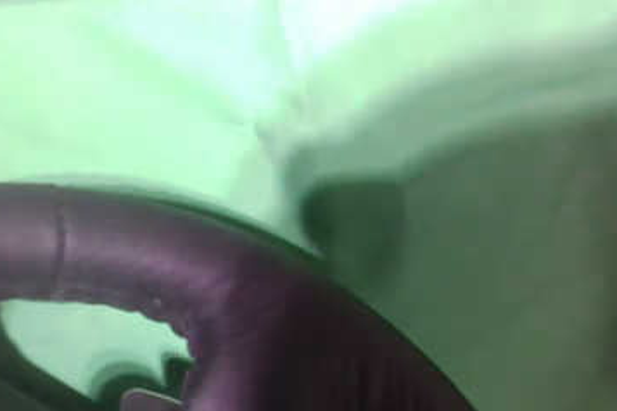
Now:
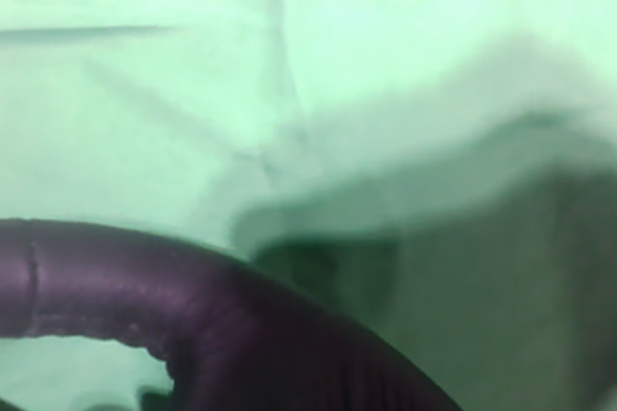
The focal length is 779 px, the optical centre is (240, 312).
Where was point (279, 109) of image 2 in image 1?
[274, 71]
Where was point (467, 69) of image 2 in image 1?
[467, 31]
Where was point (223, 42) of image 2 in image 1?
[218, 1]
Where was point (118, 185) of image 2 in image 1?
[112, 148]
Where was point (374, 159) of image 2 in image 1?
[370, 124]
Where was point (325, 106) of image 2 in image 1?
[321, 68]
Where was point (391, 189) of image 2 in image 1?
[387, 154]
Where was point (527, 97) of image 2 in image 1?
[529, 61]
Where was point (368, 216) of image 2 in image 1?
[364, 182]
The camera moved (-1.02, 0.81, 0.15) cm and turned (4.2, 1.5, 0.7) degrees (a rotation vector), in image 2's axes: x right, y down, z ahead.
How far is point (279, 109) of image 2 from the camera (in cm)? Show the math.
Same point in image 1: (274, 71)
Lens distortion: small
Corrected for the turn = (274, 71) rotated by (-4.2, -1.5, -0.7) degrees = (251, 132)
Shift in x = 251 - 279 = -28 px
Pixels from centre = 251 - 240 = 11 px
Depth = (focal length × move right - pixels from centre × move ahead) / shift = (779 × (-1.02) - 11 × 0.15) / (-28) = (-794.58 - 1.65) / (-28) = -796.23 / (-28) = 28.4 cm
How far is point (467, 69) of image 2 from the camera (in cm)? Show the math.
Same point in image 1: (467, 31)
Lens distortion: small
Corrected for the turn = (467, 31) rotated by (-4.2, -1.5, -0.7) degrees = (437, 93)
Shift in x = 437 - 467 = -30 px
Pixels from centre = 437 - 240 = 197 px
Depth = (focal length × move right - pixels from centre × move ahead) / shift = (779 × (-1.02) - 197 × 0.15) / (-30) = (-794.58 - 29.55) / (-30) = -824.13 / (-30) = 27.5 cm
